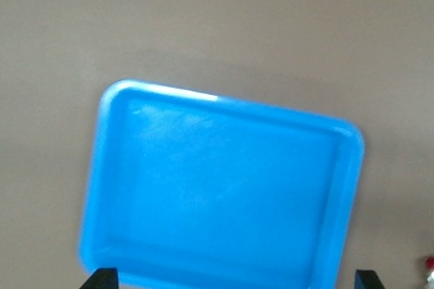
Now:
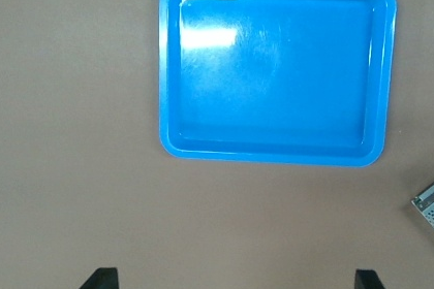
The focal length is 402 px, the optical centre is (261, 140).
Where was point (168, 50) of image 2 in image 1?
[104, 154]
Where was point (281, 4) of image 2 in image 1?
[238, 124]
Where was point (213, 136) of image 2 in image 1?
[141, 256]
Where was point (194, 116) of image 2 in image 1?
[123, 230]
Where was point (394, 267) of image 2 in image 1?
out of view
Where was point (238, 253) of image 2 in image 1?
out of view
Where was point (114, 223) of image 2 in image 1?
out of view
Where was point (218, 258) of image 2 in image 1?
out of view
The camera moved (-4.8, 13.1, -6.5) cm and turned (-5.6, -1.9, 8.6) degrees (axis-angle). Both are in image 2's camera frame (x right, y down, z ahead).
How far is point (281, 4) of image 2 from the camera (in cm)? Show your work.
Match in image 1: (238, 124)
Lens distortion: small
Without the rotation = (238, 124) rotated by (5.6, 1.9, -8.6) degrees = (246, 87)
Shift in y = 87 − 4 = 83 px
Pixels from centre = 87 − 140 = -53 px
Depth = (focal length × move down − pixels from centre × move ahead) ÷ shift = (402 × 13.1 − (-53) × (-6.5)) ÷ 83 = (5266.2 − 344.5) ÷ 83 = 4921.7 ÷ 83 = 59.3 cm
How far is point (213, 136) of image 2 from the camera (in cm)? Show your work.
Match in image 1: (141, 256)
Lens distortion: small
Without the rotation = (141, 256) rotated by (5.6, 1.9, -8.6) degrees = (173, 229)
Shift in y = 229 − 136 = 93 px
Pixels from centre = 229 − 140 = 89 px
Depth = (focal length × move down − pixels from centre × move ahead) ÷ shift = (402 × 13.1 − 89 × (-6.5)) ÷ 93 = (5266.2 − (-578.5)) ÷ 93 = 5844.7 ÷ 93 = 62.8 cm
